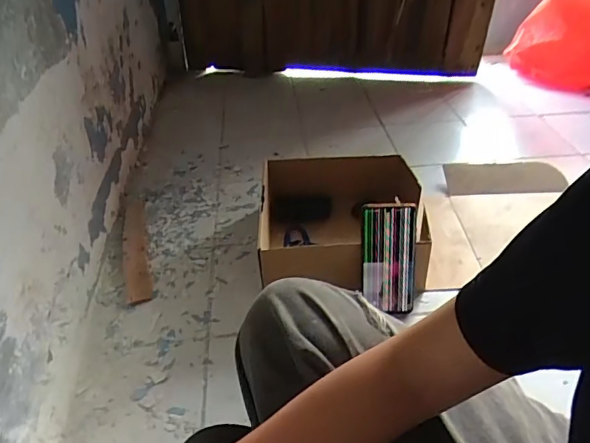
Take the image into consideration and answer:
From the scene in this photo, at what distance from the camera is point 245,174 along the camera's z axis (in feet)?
3.43

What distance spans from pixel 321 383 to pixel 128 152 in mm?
832

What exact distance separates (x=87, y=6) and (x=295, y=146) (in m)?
0.76

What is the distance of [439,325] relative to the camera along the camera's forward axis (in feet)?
1.12

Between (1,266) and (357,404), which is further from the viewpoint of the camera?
(1,266)

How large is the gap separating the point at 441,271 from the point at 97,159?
25.06 inches

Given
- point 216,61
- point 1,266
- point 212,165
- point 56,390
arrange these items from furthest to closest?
point 216,61, point 212,165, point 56,390, point 1,266

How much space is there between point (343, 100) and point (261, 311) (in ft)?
3.71

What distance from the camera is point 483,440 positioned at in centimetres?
38.6

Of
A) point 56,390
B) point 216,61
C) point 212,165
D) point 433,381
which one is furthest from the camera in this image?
point 216,61

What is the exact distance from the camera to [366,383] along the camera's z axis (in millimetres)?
356

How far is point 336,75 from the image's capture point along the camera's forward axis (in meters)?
1.45

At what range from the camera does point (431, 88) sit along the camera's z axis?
140.7 centimetres

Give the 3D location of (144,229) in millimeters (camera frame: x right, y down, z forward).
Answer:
(-288, 16, 909)

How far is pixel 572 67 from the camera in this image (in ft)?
4.54

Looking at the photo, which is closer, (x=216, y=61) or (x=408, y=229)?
(x=408, y=229)

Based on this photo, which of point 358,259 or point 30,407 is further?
point 358,259

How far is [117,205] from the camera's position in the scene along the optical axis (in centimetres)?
92.5

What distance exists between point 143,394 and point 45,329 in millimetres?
152

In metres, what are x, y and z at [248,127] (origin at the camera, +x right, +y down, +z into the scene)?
(-0.132, -0.268, 1.351)

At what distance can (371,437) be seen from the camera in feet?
1.18

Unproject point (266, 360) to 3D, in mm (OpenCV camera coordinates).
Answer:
(-25, 124, 422)

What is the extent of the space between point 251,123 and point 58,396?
92.3cm
